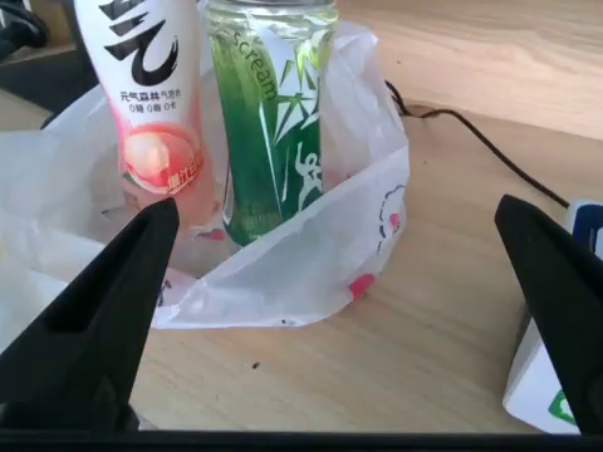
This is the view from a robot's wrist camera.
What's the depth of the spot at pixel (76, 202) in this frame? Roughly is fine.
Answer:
26 cm, roughly.
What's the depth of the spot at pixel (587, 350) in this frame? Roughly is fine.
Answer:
8 cm, roughly.
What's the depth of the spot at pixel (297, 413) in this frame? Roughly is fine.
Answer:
19 cm, roughly.
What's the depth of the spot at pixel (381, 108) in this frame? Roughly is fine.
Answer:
29 cm, roughly.
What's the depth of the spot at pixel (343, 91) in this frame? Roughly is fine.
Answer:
32 cm, roughly.
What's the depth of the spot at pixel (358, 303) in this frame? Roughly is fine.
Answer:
24 cm, roughly.
